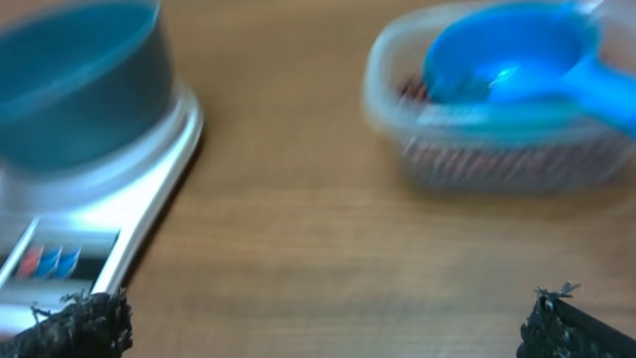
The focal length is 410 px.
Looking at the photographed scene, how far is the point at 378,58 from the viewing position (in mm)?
243

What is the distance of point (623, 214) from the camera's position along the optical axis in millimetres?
219

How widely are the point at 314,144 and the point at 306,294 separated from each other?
4.87 inches

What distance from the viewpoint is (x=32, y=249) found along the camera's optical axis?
0.869 feet

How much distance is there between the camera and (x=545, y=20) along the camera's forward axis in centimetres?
23.9

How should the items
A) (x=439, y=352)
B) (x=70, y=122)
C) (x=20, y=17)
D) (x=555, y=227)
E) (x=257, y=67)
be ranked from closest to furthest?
(x=439, y=352), (x=555, y=227), (x=70, y=122), (x=257, y=67), (x=20, y=17)

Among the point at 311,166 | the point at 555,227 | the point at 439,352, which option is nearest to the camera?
the point at 439,352

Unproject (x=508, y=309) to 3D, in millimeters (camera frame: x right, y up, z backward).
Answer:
(93, -63, -197)

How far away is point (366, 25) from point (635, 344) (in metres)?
0.415

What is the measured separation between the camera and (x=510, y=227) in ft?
0.748

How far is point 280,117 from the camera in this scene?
1.138ft

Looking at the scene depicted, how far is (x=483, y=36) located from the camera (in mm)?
257

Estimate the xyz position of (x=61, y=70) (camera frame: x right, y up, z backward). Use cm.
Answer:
(-22.2, 9.5, -35.7)

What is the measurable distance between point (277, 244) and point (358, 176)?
2.84 inches

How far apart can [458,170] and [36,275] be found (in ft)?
0.840

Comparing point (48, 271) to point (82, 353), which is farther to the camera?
point (48, 271)

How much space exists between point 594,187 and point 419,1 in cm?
30.6

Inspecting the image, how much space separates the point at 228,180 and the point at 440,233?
156 millimetres

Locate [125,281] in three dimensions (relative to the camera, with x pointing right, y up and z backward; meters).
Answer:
(-0.118, -0.063, -0.257)

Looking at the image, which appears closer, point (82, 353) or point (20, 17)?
point (82, 353)

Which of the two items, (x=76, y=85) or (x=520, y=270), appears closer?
(x=520, y=270)

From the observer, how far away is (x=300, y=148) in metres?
0.313

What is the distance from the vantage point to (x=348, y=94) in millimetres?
352
